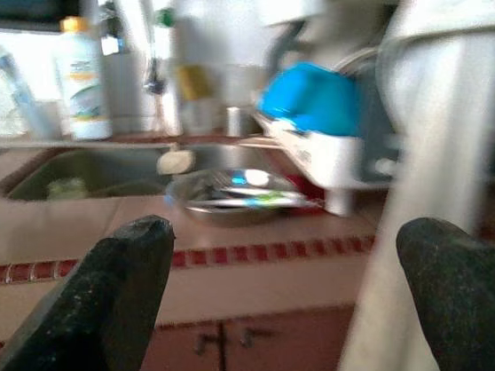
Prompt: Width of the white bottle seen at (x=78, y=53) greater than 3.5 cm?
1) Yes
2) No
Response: 1

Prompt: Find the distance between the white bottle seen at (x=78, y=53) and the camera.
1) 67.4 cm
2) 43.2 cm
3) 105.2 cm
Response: 1

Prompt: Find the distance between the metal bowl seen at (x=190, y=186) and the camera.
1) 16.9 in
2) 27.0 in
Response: 1

